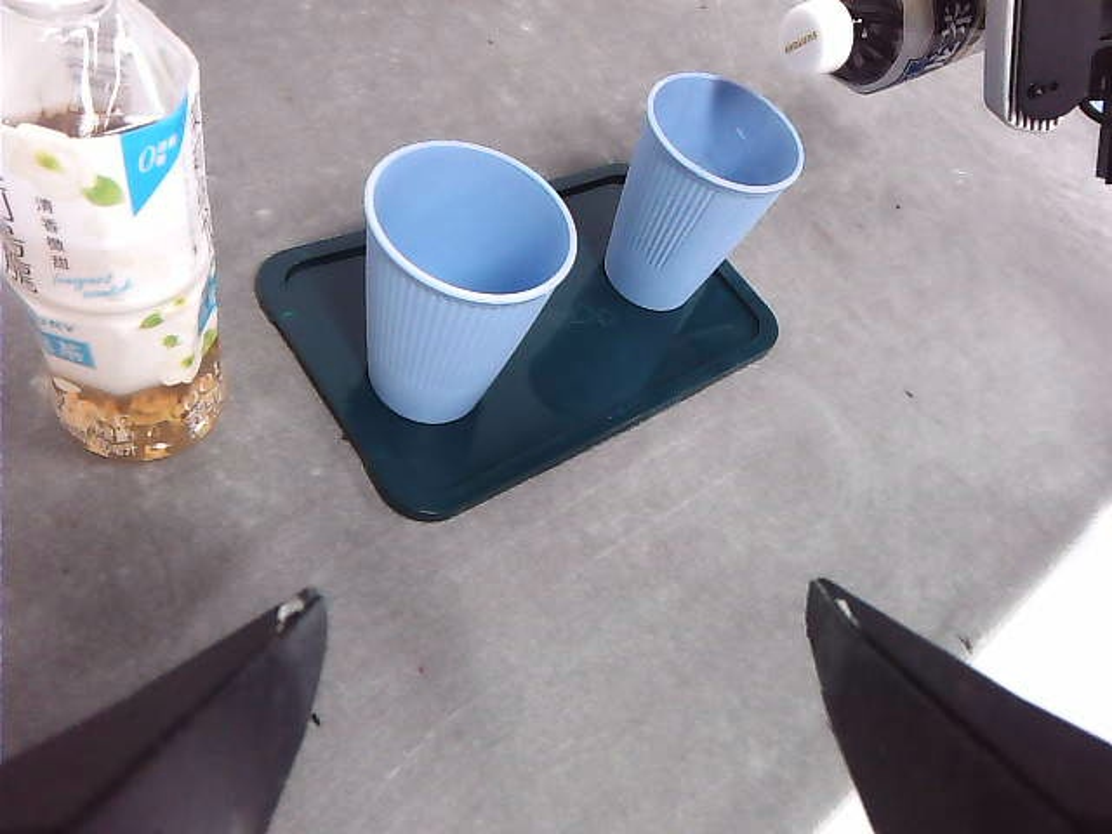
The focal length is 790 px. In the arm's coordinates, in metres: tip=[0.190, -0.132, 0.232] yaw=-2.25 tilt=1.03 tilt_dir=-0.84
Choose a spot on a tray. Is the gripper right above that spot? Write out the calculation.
Tray: at (600, 364)
Spot straight below the gripper: below the image
Error right in the image ≈ 0.069 m
Error up in the image ≈ 0.233 m
Image right, in the arm's axes = (cos(yaw), sin(yaw)) = (cos(-2.25), sin(-2.25)) = (-0.628, -0.778)
Image up, in the arm's axes = (-sin(yaw), cos(yaw)) = (0.778, -0.628)
Move = error right × image right + error up × image up = 0.069 × (-0.628, -0.778) + 0.233 × (0.778, -0.628) = (0.138, -0.200) m
Goal = tip + move = (0.190, -0.132) + (0.138, -0.200) = (0.328, -0.332) m
Distance to move = √(0.138² + (-0.200)²) = 0.243 m
Lined up (within 0.02 m)? 0.243 ≥ 0.02, so no
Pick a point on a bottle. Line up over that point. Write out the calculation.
Bottle: at (106, 221)
Spot straight below the gripper: below the image
Error right in the image ≈ -0.117 m
Error up in the image ≈ 0.126 m
Image right, in the arm's axes = (cos(yaw), sin(yaw)) = (cos(-2.25), sin(-2.25)) = (-0.628, -0.778)
Image up, in the arm's axes = (-sin(yaw), cos(yaw)) = (0.778, -0.628)
Move = error right × image right + error up × image up = -0.117 × (-0.628, -0.778) + 0.126 × (0.778, -0.628) = (0.172, 0.012) m
Goal = tip + move = (0.190, -0.132) + (0.172, 0.012) = (0.362, -0.120) m
Distance to move = √(0.172² + 0.012²) = 0.172 m
Already lined up (within 0.02 m)? 0.172 ≥ 0.02, so no
